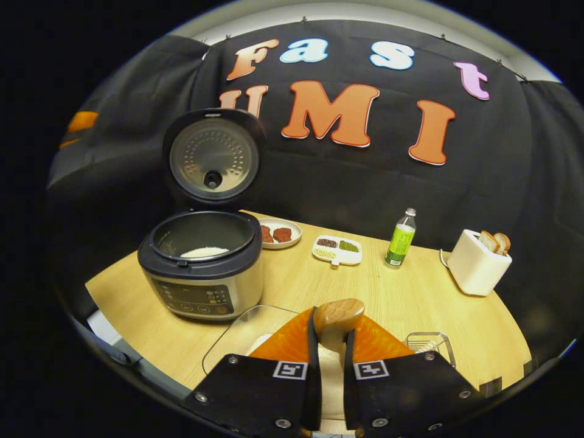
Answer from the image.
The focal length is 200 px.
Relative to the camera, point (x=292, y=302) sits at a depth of 37.8 cm.
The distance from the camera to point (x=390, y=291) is 40.8 cm.
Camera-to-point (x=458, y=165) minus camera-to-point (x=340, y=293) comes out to 12.1 cm.
